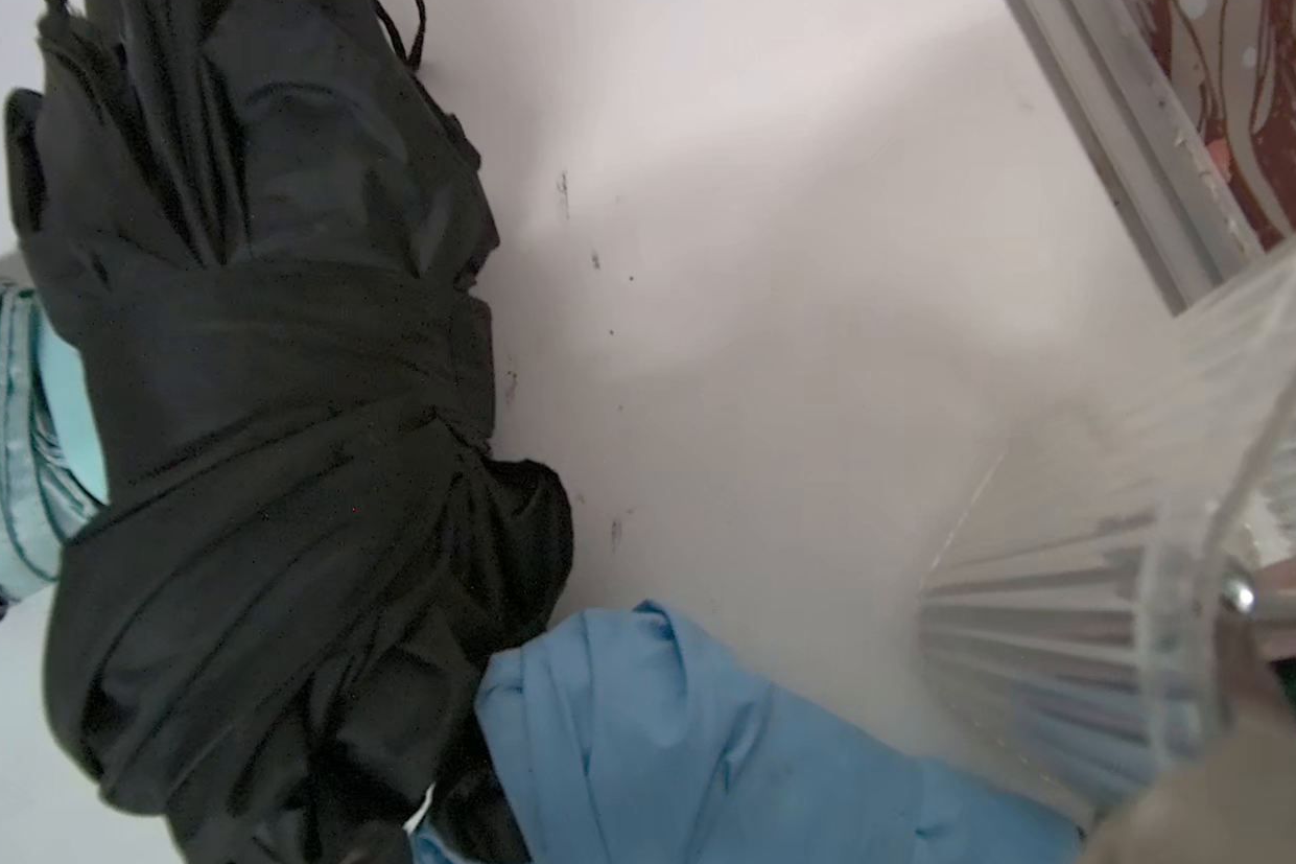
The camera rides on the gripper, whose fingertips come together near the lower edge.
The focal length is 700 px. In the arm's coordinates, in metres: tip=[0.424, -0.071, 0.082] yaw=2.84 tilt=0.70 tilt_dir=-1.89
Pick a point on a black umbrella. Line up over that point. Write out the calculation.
Black umbrella: pixel (256, 444)
Going straight down, the gripper lands at: (742, 824)
Error right in the picture ≈ -0.080 m
Error up in the picture ≈ 0.054 m
Picture right, in the arm's axes = (cos(yaw), sin(yaw)) = (cos(2.84), sin(2.84)) = (-0.955, 0.297)
Picture up, in the arm's axes = (-sin(yaw), cos(yaw)) = (-0.297, -0.955)
Move = error right × picture right + error up × picture up = -0.080 × (-0.955, 0.297) + 0.054 × (-0.297, -0.955) = (0.060, -0.075) m
New position = tip + move = (0.424, -0.071) + (0.060, -0.075) = (0.484, -0.146) m
Distance to move = √(0.060² + (-0.075)²) = 0.096 m
Already lined up (within 0.02 m)? 0.096 ≥ 0.02, so no
